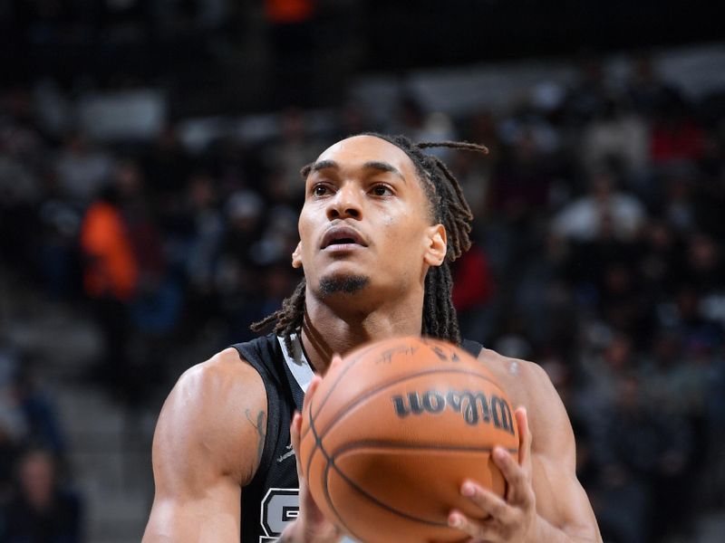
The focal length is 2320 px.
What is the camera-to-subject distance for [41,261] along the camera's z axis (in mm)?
18562

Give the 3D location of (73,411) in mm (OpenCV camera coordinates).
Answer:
(-2216, 1075, 17828)

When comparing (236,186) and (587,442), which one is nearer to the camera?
(587,442)

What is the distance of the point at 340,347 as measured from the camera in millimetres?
6836

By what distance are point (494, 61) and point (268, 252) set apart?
6.64 m

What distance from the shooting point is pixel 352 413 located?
17.0ft

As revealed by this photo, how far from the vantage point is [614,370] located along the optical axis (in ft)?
49.1

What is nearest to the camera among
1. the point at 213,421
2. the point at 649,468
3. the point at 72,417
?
the point at 213,421

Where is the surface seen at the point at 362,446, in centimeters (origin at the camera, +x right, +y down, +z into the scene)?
(0, 38, 508)

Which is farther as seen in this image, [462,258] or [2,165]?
[2,165]

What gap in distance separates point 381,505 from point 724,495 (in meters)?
9.71

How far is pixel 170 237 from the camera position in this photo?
17.8m

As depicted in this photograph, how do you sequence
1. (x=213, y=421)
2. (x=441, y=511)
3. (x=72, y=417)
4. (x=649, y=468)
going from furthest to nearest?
(x=72, y=417), (x=649, y=468), (x=213, y=421), (x=441, y=511)

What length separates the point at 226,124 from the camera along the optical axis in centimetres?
2209

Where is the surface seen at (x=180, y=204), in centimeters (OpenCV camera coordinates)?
(-143, -52, 1830)

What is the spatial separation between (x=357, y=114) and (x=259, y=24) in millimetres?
4069

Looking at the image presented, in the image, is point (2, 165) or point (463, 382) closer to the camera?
point (463, 382)

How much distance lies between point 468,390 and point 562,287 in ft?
35.7

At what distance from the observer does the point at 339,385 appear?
17.5 feet

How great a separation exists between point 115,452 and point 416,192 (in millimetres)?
10173

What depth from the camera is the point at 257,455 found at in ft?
20.7

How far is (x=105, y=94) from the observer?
2309 cm

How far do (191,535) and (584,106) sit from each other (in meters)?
13.4
